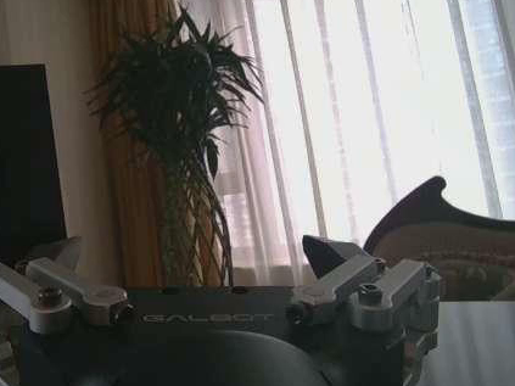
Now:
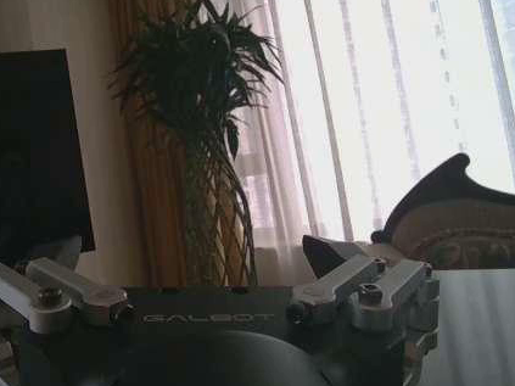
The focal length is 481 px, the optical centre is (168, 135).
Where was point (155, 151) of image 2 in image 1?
[134, 168]
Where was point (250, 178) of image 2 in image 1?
[228, 197]
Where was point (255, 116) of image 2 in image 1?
[234, 135]
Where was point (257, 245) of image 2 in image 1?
[235, 265]
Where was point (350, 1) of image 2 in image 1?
[328, 23]
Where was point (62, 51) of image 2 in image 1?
[42, 67]
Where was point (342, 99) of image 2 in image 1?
[321, 119]
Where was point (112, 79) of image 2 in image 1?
[92, 97]
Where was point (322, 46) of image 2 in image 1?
[301, 67]
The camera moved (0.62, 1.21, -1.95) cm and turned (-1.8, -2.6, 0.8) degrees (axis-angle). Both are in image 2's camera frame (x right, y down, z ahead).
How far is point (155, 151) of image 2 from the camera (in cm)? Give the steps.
Same point in image 1: (134, 168)
Lens distortion: small
Without the rotation = (134, 168) rotated by (1.8, 2.6, -0.8) degrees = (156, 153)
Disparity in y = 153 - 151 = 2 px, too small to triangulate
Depth by eye ≈ 275.0 cm
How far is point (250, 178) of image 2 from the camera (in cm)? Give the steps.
Same point in image 1: (228, 197)
Lens distortion: small
Without the rotation = (228, 197) rotated by (1.8, 2.6, -0.8) degrees = (251, 181)
Disparity in y = 181 - 178 = 3 px, too small to triangulate
Depth by eye ≈ 269.5 cm
